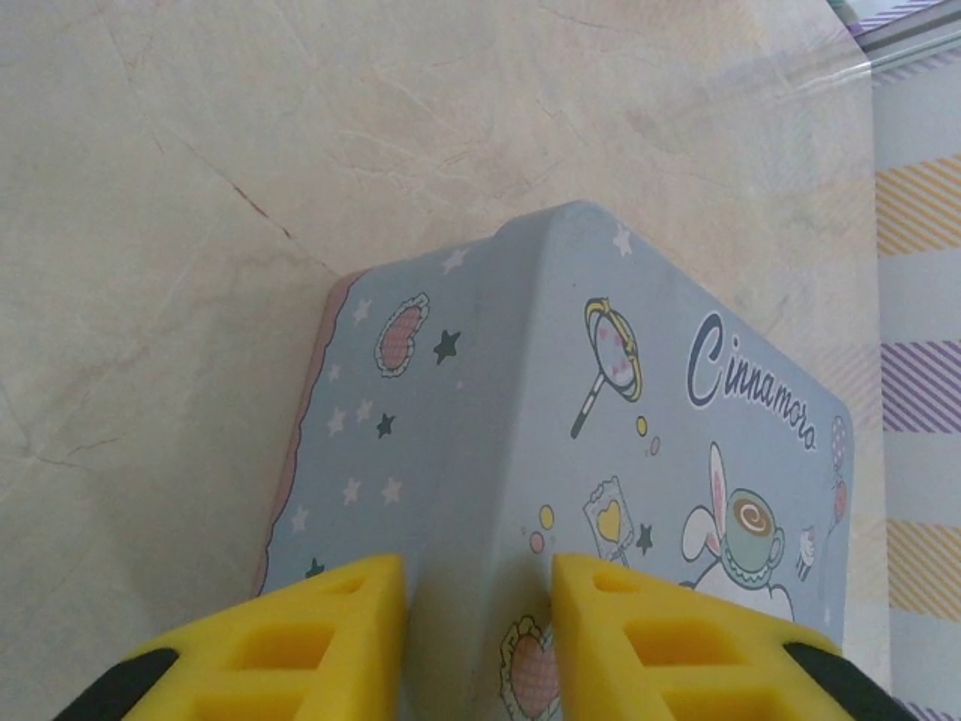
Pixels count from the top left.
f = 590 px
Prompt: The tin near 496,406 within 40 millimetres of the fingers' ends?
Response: Yes

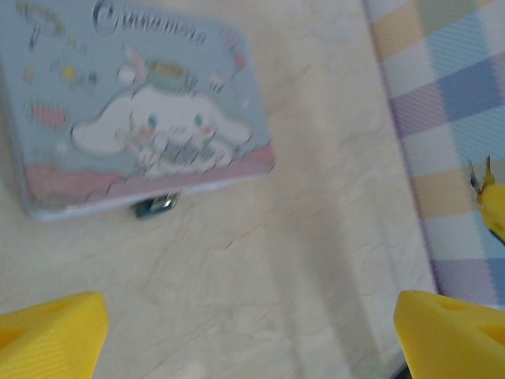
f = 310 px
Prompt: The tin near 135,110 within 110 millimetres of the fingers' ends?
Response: No

